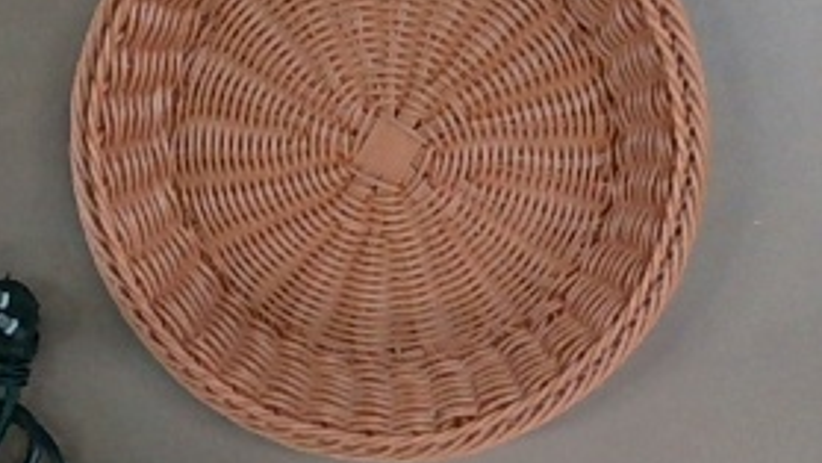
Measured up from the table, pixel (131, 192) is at 1.4 in.
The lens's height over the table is 22.9 in.
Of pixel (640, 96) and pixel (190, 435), pixel (640, 96) is higher.
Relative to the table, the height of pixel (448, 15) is 0.7 in.
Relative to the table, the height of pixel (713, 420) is 0.0 in.
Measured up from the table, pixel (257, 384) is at 1.6 in.
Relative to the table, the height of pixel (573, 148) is 0.6 in.
